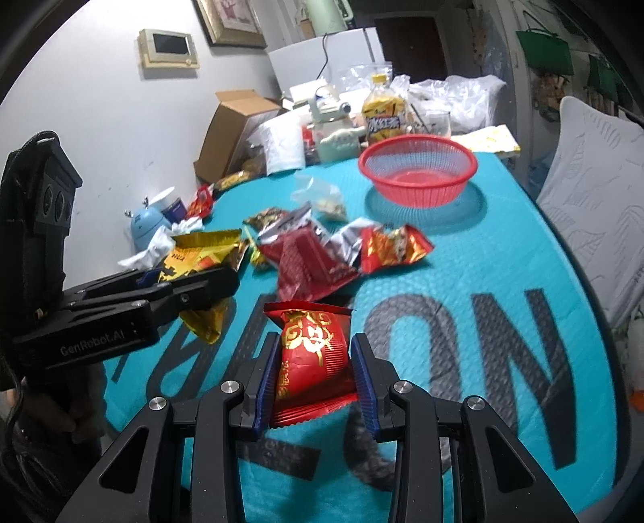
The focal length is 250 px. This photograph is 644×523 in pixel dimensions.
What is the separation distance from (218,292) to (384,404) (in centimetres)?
10.9

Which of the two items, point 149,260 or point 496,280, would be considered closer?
point 496,280

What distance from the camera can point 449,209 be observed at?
0.986ft

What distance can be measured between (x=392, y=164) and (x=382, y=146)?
3.8cm

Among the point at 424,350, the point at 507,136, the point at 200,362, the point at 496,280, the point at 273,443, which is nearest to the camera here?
the point at 273,443

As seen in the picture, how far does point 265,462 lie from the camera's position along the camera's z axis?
0.14 m

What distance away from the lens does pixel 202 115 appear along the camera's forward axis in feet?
1.99

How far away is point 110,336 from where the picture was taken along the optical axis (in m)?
0.07

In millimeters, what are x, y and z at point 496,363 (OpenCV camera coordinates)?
(140, 69, 147)

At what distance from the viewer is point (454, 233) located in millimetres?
266

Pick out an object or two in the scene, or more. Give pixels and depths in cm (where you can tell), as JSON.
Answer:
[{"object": "round red plastic mesh basket", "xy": [418, 171]}, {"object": "small red foil packet", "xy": [312, 357], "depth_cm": 10.3}]

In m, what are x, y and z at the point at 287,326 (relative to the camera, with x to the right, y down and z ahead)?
(-0.014, 0.025, 0.119)

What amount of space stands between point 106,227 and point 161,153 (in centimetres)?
25.0

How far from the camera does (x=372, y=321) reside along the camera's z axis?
214 millimetres

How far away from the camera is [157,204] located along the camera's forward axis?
0.45m

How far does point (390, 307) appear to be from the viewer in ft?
0.72

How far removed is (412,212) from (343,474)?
12.38 inches

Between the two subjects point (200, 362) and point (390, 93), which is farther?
point (390, 93)
